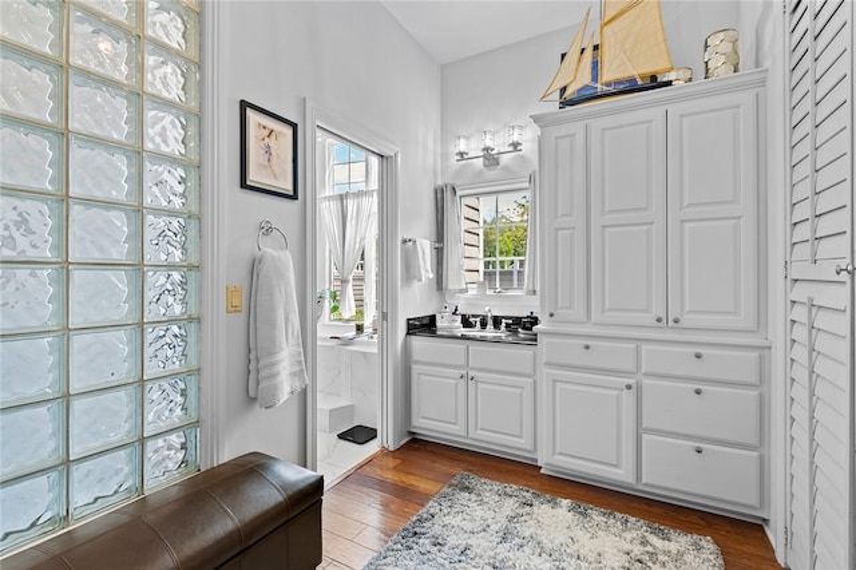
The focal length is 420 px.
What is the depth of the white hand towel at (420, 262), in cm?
316.6
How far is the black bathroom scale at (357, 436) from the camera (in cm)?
334.8
